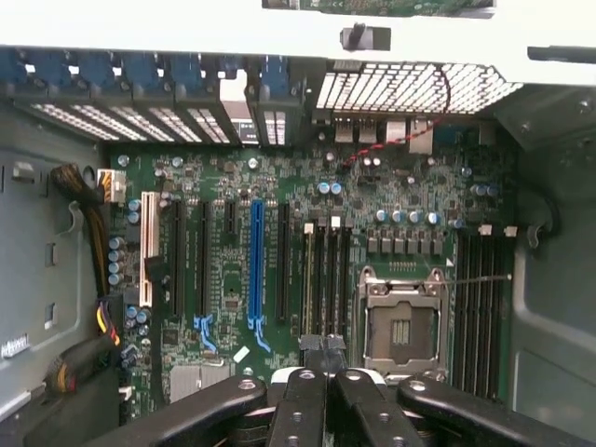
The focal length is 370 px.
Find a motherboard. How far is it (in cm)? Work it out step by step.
Pixel: (267, 237)
Edge pixels: (110, 282), (458, 262)
Apparent size = √((458 − 110)² + (282 − 262)²) = 349 px
Physical size ≈ 27.5 cm
Distance = focal length × physical size ÷ apparent size = 370 × 27.5 ÷ 349 = 29.2 cm
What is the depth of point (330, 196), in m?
0.293
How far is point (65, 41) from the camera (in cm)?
13.6
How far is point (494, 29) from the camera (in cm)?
14.3
